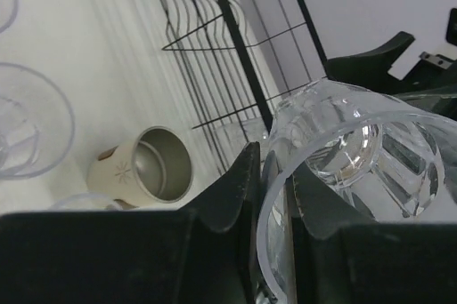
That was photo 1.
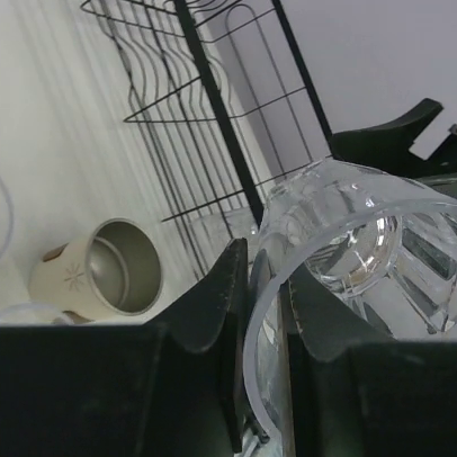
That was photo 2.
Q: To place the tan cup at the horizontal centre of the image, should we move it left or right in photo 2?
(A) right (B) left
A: A
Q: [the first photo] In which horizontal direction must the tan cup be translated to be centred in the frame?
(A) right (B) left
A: A
